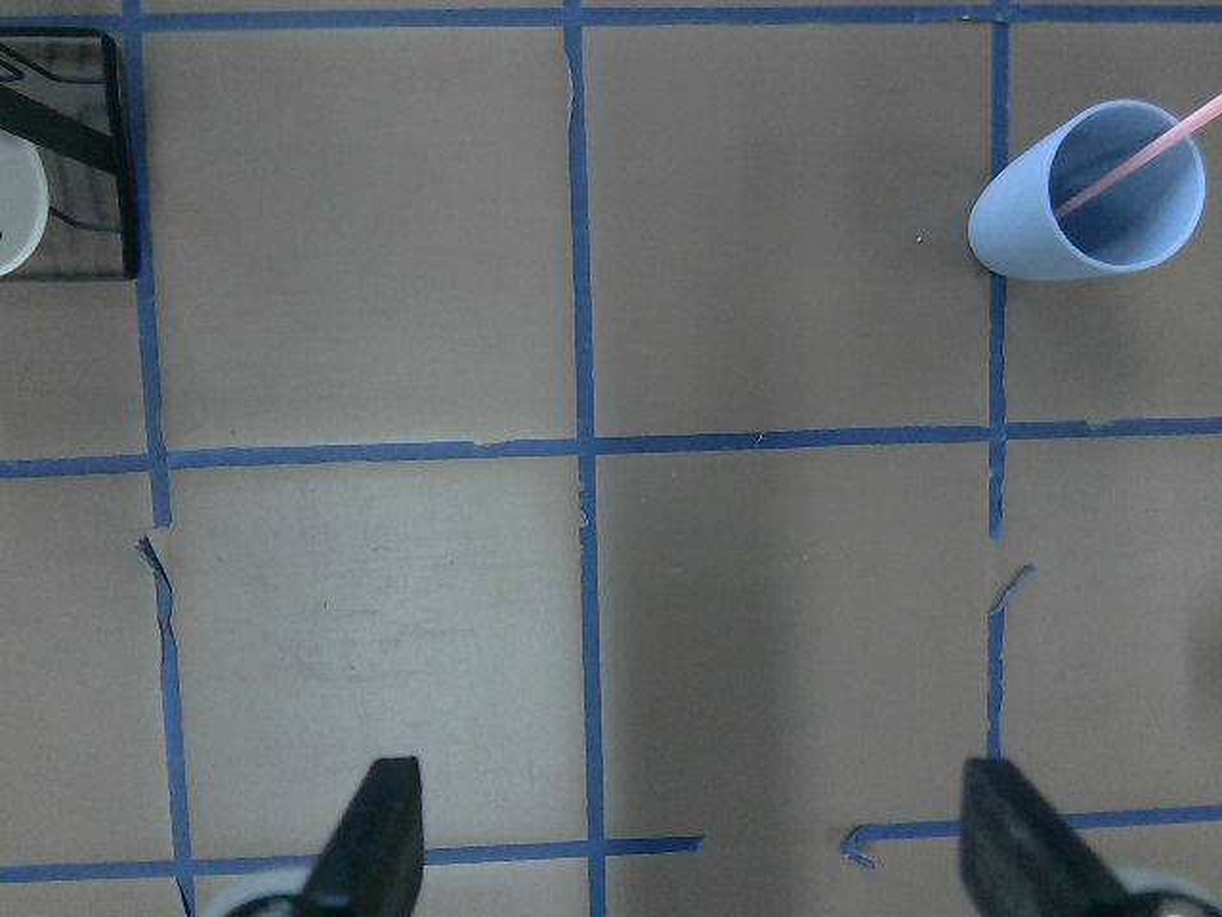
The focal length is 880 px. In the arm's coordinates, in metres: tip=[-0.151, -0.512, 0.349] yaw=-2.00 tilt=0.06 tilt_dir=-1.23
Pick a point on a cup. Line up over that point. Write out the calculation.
Cup: pixel (1121, 234)
Spot straight below the gripper: (612, 522)
Offset right in the image ≈ 0.263 m
Offset up in the image ≈ 0.154 m
Image right, in the arm's axes = (cos(yaw), sin(yaw)) = (cos(-2.00), sin(-2.00)) = (-0.416, -0.909)
Image up, in the arm's axes = (-sin(yaw), cos(yaw)) = (0.909, -0.416)
Move = offset right × image right + offset up × image up = 0.263 × (-0.416, -0.909) + 0.154 × (0.909, -0.416) = (0.031, -0.303) m
New position = tip + move = (-0.151, -0.512) + (0.031, -0.303) = (-0.120, -0.815) m
Length of the move = √(0.031² + (-0.303)²) = 0.305 m
Lined up already (within 0.02 m)? 0.305 ≥ 0.02, so no
